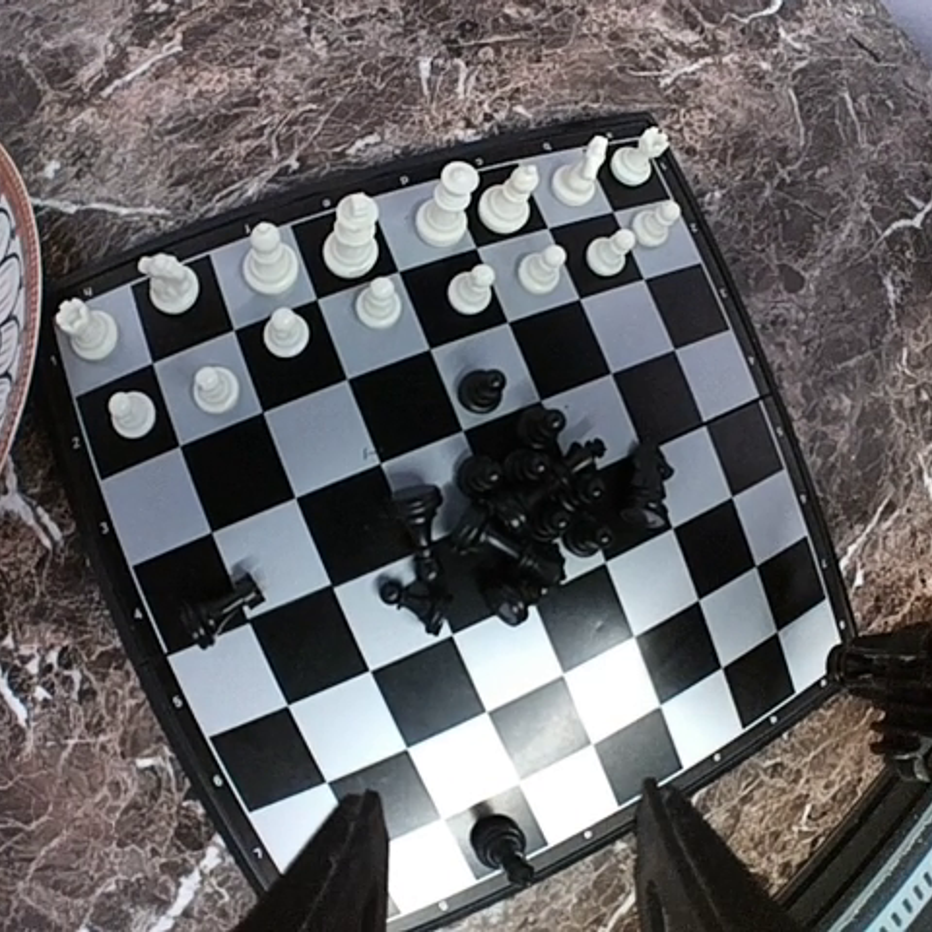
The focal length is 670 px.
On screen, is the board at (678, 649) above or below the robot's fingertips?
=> Above
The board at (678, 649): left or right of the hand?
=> Right
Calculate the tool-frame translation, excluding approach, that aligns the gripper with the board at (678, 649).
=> 69 mm to the right and 80 mm down
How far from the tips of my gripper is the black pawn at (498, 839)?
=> 147 mm
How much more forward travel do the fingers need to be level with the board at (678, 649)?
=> 138 mm
